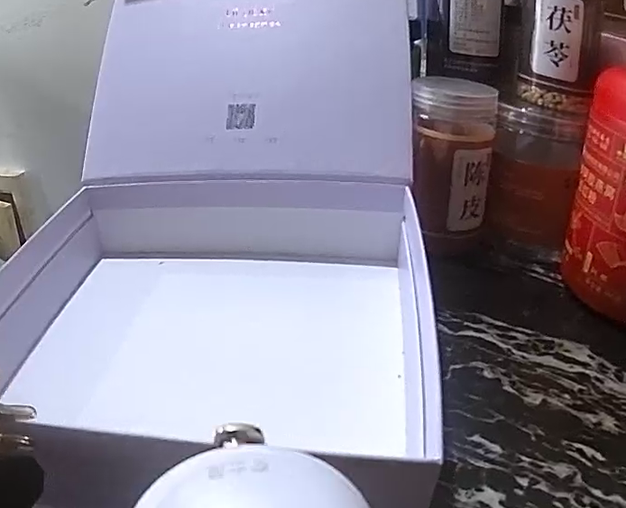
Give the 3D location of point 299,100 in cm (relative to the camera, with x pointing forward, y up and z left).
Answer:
(36.4, 10.4, 0.7)

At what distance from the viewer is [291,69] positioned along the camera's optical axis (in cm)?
36.9

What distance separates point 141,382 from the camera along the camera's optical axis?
10.61 inches

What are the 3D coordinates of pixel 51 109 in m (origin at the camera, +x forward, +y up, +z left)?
(0.771, 0.242, 0.387)

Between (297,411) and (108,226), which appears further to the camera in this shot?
(108,226)

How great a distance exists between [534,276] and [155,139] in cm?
27.7

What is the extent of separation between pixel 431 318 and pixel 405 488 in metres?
0.080

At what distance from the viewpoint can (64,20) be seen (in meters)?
0.682

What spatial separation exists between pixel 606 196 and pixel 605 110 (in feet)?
0.172

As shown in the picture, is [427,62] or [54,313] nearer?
[54,313]

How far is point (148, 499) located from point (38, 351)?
239 mm

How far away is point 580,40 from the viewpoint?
1.077 feet

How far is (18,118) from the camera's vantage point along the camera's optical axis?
32.08 inches

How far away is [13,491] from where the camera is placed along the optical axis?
0.132m

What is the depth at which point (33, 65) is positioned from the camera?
746 millimetres

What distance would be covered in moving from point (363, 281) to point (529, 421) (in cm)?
14.0

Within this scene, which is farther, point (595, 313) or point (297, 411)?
point (595, 313)

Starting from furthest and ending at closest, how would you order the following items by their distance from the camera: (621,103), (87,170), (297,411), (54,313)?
(87,170) → (54,313) → (621,103) → (297,411)

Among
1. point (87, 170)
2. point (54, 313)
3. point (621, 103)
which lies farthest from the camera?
point (87, 170)

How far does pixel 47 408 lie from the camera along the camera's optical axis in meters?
0.252

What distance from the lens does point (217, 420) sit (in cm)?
24.7

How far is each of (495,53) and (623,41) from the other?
0.330ft

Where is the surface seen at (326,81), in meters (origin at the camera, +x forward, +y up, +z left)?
(0.365, 0.118, -0.011)
